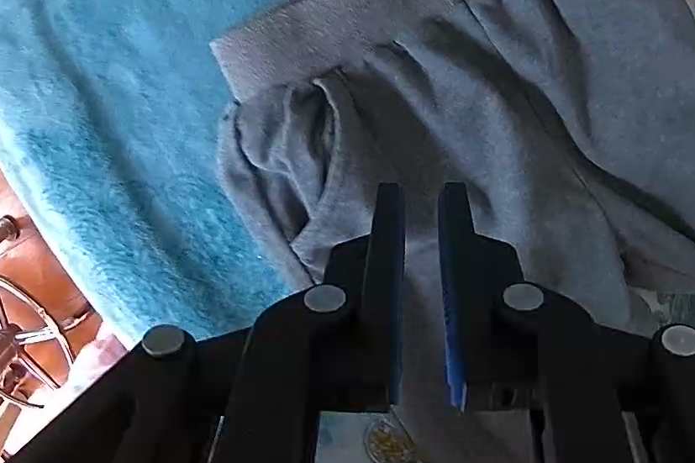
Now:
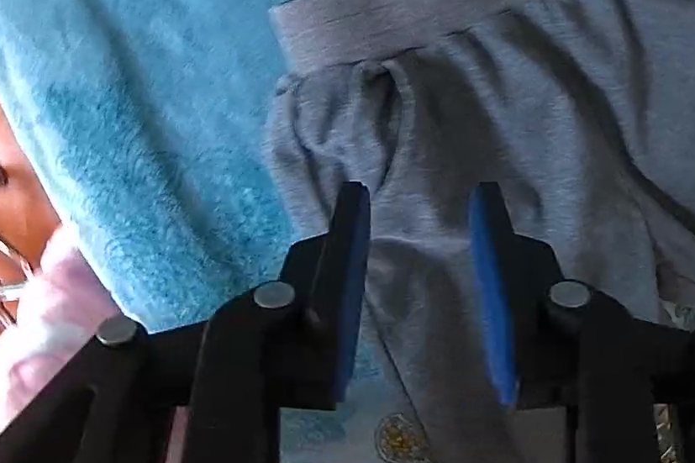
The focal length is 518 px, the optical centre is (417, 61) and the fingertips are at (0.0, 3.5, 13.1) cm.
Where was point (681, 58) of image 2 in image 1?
[616, 45]
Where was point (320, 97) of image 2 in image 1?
[257, 119]
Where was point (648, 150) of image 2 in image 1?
[595, 140]
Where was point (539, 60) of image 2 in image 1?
[465, 64]
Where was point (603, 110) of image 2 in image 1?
[542, 105]
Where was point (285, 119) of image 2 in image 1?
[231, 142]
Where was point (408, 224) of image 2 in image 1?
[351, 230]
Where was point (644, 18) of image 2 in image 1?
[572, 10]
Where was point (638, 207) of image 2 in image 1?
[593, 198]
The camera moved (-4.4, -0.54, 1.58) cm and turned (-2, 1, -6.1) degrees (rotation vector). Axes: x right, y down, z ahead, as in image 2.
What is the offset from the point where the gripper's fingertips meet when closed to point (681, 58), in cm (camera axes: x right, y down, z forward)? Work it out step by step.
Same point in image 1: (616, 45)
Lens distortion: too large to triangulate
Depth: about 29.3 cm
Right of the camera: about 16.4 cm
Down from the camera: about -0.2 cm
Offset = (right, down, depth) - fingertips = (16.4, -0.2, 29.3) - (0.0, 3.5, 13.1) = (16.4, -3.7, 16.2) cm
Would the fingertips close on that exact spot? no
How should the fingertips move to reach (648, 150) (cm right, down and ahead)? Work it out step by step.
Same point in image 1: (595, 140)
Lens distortion: too large to triangulate
Depth: about 30.1 cm
Right of the camera: about 14.6 cm
Down from the camera: about 5.7 cm
Offset = (right, down, depth) - fingertips = (14.6, 5.7, 30.1) - (0.0, 3.5, 13.1) = (14.6, 2.2, 17.0) cm
Would the fingertips close on that exact spot? no
